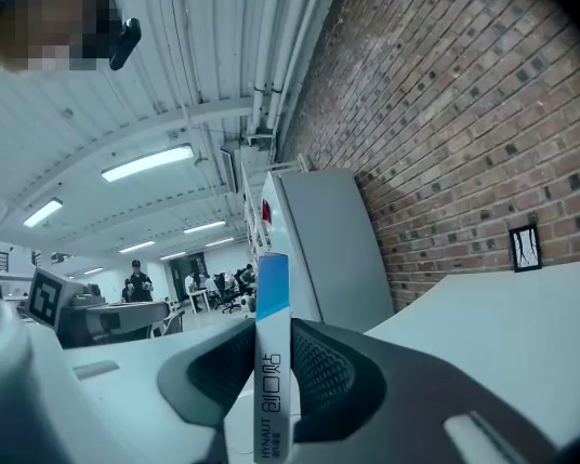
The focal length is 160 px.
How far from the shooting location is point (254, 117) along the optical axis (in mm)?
1464

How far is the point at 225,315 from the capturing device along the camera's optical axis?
369.1 centimetres

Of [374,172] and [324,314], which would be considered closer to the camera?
[324,314]

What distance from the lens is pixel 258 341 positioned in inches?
3.56

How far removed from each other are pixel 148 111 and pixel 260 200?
1.607 meters

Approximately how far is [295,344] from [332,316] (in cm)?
80.7

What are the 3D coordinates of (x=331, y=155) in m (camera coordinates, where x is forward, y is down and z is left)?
(1.254, -0.622, -0.342)

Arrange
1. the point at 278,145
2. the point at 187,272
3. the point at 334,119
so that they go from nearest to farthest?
the point at 334,119, the point at 278,145, the point at 187,272

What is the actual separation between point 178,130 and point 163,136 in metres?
0.210

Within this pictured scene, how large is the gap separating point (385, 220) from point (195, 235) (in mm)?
4189

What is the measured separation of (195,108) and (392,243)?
2.178m

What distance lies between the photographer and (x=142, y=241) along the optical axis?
3230mm

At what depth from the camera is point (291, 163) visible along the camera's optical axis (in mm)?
1535

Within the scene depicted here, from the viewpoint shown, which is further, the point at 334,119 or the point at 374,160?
the point at 334,119

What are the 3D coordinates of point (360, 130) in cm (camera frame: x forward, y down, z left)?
(90.3, -63.6, -44.9)

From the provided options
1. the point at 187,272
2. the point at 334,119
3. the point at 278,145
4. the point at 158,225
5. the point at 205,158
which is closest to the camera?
the point at 334,119

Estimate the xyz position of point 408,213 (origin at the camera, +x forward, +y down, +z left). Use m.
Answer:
(0.773, -0.102, -0.628)

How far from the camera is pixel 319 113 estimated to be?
1206 millimetres

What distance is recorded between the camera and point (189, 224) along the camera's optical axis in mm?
3584

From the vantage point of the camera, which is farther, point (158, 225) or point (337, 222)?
point (158, 225)

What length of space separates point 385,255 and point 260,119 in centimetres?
183.7

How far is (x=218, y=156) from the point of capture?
233.4 cm

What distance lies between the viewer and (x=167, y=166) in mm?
2031
